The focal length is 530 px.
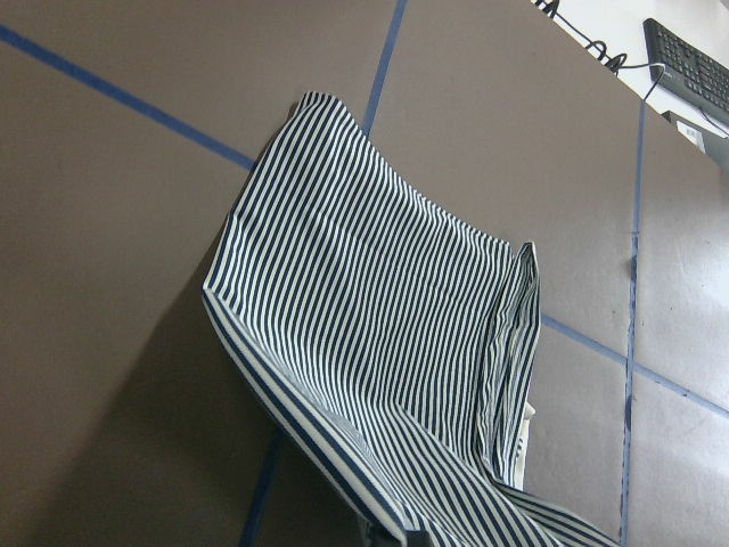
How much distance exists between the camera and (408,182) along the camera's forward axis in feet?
1.63

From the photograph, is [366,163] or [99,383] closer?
[99,383]

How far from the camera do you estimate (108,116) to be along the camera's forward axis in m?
0.37

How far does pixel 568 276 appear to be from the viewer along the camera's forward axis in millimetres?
587

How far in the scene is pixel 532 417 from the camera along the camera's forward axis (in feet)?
1.67

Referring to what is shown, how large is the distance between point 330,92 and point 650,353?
481 mm

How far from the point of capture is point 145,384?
0.34m

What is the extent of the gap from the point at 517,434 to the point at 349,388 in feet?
0.55

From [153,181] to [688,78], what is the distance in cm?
110.3

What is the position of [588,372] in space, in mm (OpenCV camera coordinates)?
(239, 102, 567)

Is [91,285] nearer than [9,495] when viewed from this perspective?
No

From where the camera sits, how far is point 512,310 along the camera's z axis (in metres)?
0.51

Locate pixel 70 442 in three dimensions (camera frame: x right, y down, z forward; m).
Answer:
(-0.174, 0.098, 0.311)

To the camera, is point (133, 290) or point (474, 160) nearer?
point (133, 290)

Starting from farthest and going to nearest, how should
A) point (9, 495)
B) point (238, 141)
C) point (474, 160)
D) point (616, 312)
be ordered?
point (616, 312) > point (474, 160) > point (238, 141) > point (9, 495)

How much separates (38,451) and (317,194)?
0.849 ft

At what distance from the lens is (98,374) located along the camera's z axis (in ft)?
1.07

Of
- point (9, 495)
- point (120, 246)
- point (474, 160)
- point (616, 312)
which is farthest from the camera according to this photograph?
point (616, 312)

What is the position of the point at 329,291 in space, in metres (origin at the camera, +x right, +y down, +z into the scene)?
(-0.028, 0.012, 0.419)

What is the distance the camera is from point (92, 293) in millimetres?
336

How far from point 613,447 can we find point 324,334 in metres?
0.36

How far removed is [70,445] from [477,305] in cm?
34.0

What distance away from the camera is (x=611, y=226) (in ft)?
2.14
